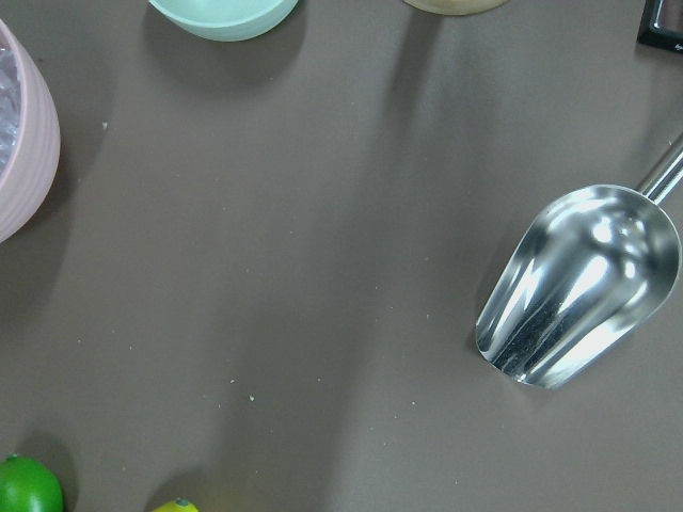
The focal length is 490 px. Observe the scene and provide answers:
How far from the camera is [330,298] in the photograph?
1.217 ft

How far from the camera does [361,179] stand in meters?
0.381

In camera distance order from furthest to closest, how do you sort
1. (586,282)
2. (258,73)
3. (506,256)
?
1. (258,73)
2. (506,256)
3. (586,282)

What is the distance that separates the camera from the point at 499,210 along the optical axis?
0.372 meters

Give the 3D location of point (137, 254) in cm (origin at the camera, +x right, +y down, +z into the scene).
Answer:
(-16.0, 0.0, 38.4)

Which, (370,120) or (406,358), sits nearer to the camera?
(406,358)

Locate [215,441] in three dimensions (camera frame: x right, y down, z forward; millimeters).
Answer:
(-94, 137, 363)

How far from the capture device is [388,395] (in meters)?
0.360

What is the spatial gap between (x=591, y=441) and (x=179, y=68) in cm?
42.2

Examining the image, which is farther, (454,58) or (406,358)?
(454,58)

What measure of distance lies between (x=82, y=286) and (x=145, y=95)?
0.161m

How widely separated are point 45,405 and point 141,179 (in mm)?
188

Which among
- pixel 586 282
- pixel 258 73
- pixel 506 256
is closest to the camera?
pixel 586 282

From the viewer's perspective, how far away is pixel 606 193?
1.056 feet

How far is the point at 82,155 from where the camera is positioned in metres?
0.397

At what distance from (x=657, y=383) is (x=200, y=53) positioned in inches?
16.87

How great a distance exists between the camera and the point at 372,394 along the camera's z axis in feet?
1.182

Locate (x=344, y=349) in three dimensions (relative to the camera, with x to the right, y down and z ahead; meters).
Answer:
(0.001, 0.070, 0.365)

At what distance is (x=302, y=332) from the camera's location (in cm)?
36.9

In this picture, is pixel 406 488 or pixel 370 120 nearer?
pixel 406 488

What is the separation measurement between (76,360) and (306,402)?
18.0 centimetres

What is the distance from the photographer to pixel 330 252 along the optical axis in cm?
37.5

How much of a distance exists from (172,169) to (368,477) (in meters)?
0.277
